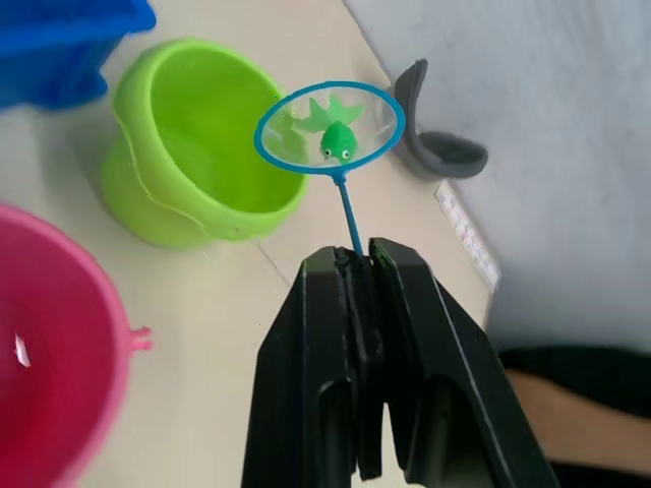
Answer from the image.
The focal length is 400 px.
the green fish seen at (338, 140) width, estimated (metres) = 0.017
